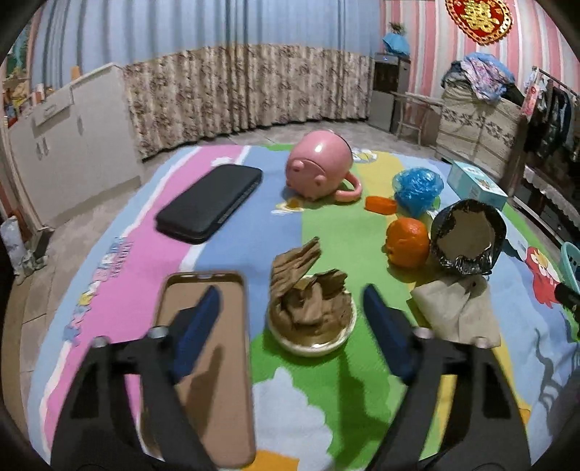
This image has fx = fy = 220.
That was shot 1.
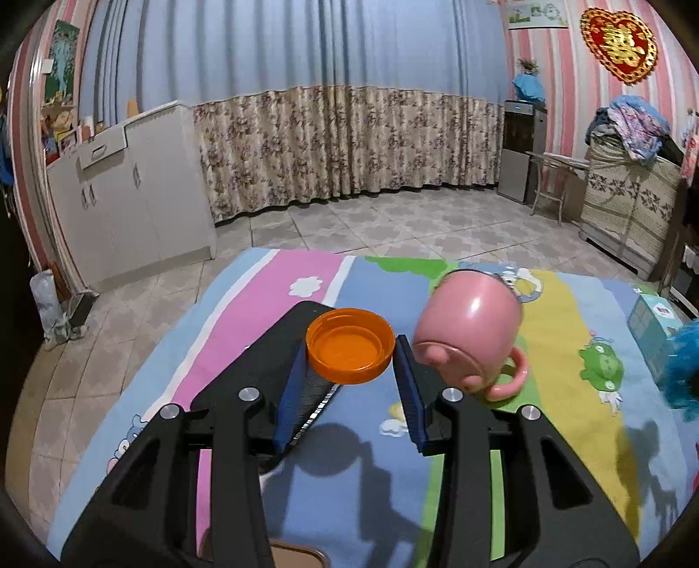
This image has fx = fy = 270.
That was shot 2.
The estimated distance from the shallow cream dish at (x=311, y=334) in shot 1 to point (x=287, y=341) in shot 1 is 1.6 cm.
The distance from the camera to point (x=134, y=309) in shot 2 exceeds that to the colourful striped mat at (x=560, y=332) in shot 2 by 83.2 cm.
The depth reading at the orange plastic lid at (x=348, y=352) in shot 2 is 11.3 cm.
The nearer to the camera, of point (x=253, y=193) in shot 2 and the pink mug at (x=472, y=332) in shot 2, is the pink mug at (x=472, y=332) in shot 2.
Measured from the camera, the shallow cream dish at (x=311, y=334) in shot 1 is 12.6 cm away.
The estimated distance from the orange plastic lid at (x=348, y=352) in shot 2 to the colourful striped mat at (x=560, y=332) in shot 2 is 23.6 cm.
